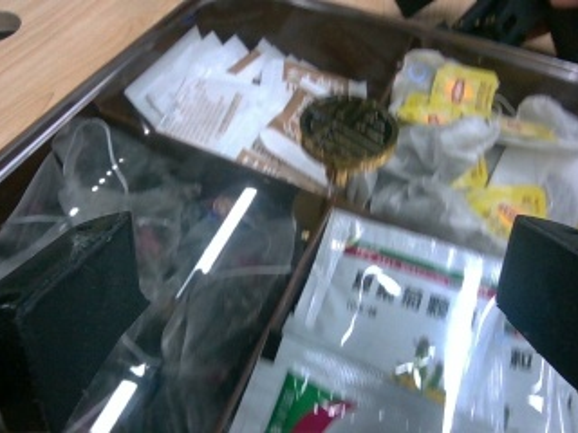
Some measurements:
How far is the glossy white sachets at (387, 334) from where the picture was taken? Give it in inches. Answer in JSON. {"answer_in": 5.4}
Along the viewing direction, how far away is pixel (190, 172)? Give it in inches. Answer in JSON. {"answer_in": 7.1}
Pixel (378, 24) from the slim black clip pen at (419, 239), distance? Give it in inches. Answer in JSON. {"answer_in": null}
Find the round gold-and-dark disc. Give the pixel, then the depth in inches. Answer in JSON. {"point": [349, 130], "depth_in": 5.0}
